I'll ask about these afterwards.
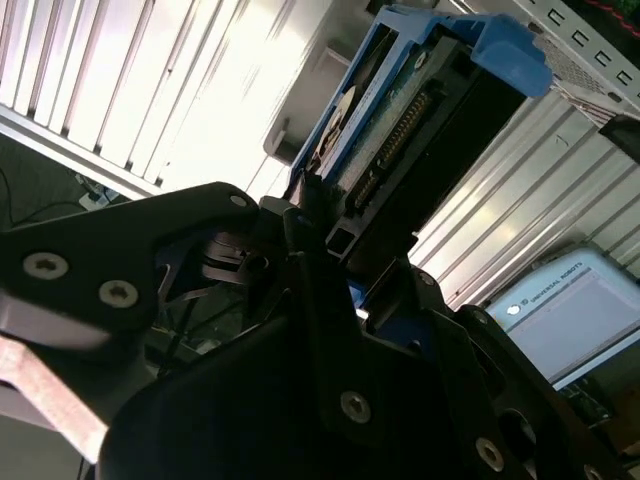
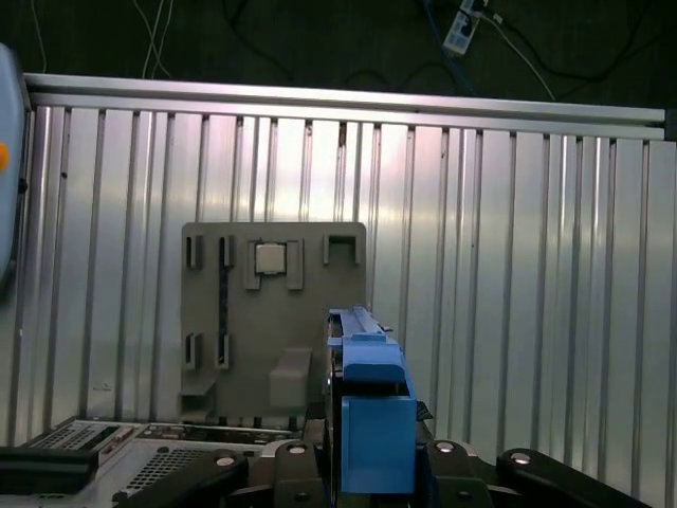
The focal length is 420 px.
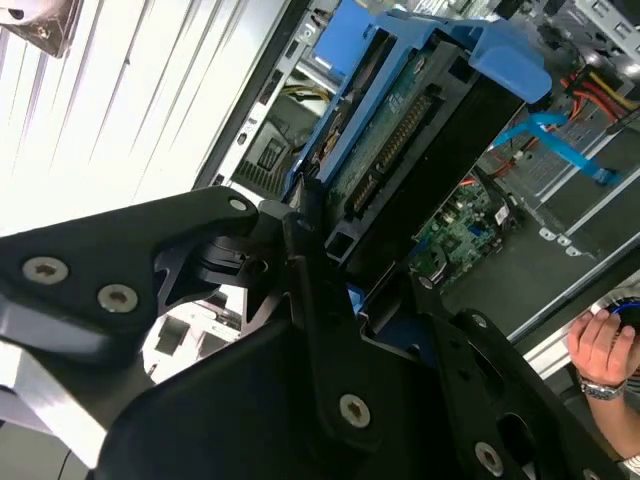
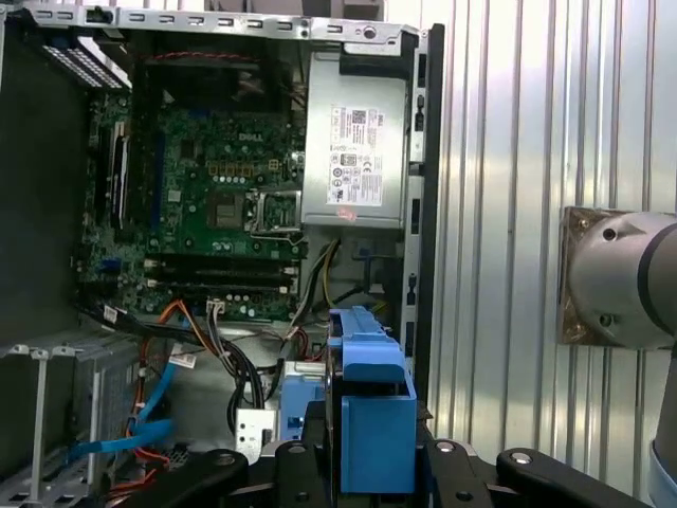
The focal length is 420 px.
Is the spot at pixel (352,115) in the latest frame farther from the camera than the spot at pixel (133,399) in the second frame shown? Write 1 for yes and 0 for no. 0
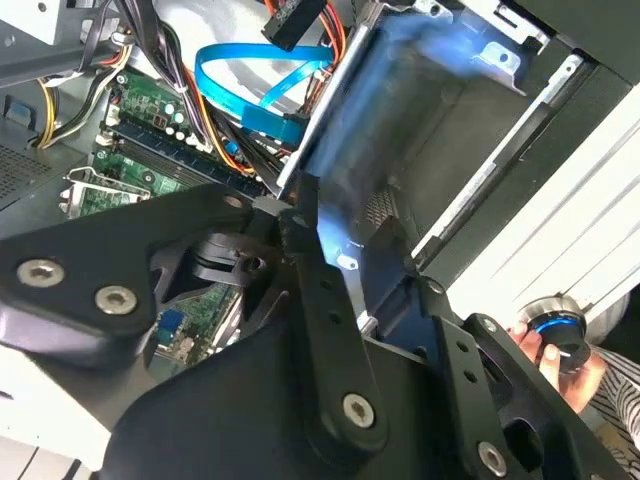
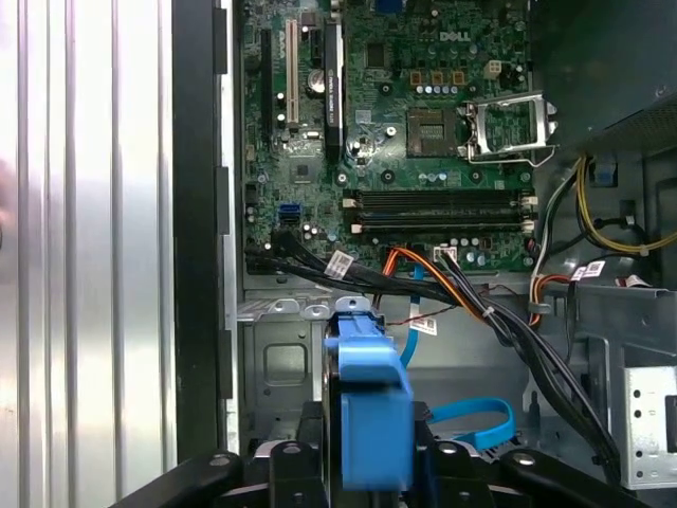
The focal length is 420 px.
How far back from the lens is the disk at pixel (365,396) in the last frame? around 0.117 m
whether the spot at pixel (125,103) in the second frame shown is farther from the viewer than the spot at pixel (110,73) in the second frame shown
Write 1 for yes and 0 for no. 0
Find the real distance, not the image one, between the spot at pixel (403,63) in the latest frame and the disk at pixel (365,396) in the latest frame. around 0.318 m
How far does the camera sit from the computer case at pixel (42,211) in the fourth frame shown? around 0.392 m
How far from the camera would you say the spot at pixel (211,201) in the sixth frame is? around 0.190 m
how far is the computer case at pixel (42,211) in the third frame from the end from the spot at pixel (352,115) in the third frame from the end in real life around 0.304 m
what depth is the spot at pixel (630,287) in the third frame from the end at around 0.399 m
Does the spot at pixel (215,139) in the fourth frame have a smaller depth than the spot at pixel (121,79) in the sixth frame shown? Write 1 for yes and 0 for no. 0
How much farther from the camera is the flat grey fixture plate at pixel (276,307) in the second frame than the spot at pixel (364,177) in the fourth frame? 0.147 m
